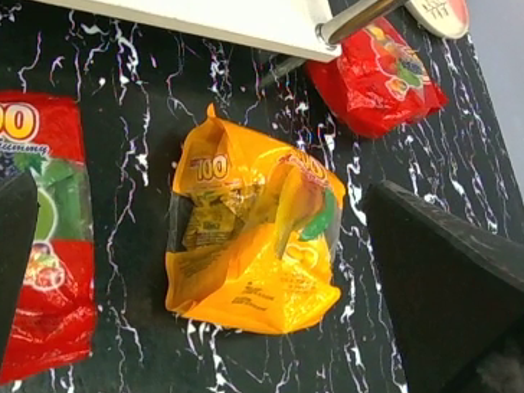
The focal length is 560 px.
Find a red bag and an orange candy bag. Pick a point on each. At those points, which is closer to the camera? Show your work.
Red bag: pixel (377, 87), depth ≈ 58.1 cm
Orange candy bag: pixel (256, 205), depth ≈ 41.4 cm
Compare the depths: 41.4 < 58.1
Closer: orange candy bag
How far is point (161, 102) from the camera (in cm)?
48.5
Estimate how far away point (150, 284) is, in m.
0.412
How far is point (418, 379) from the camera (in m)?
0.115
